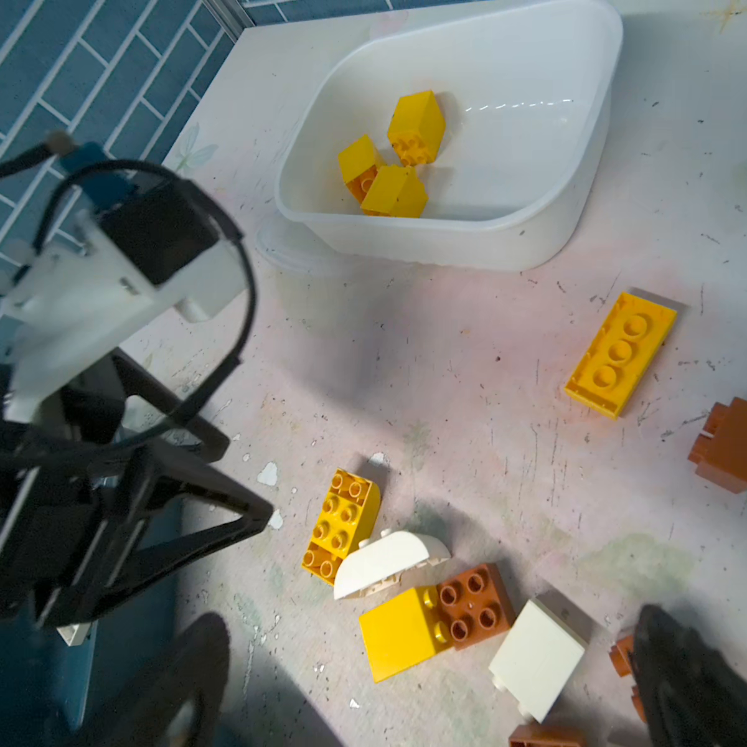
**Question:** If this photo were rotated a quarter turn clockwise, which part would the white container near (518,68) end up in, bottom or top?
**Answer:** bottom

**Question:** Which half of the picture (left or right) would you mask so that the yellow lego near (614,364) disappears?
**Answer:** right

